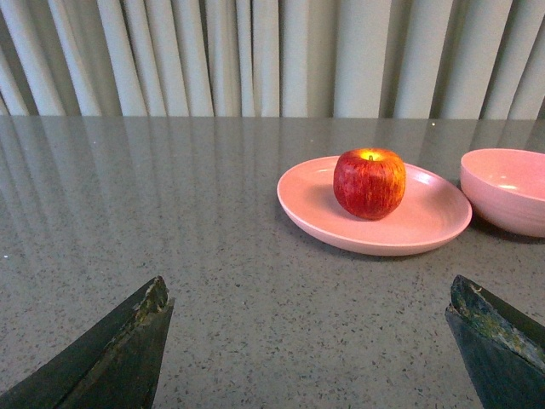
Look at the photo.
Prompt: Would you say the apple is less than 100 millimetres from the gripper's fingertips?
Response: No

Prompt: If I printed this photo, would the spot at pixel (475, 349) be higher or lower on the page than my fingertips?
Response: Lower

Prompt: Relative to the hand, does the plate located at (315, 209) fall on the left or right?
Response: Right

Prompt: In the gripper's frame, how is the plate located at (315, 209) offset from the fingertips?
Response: Right 38 millimetres / down 114 millimetres / forward 241 millimetres

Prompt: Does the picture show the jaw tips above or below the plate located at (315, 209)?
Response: Below

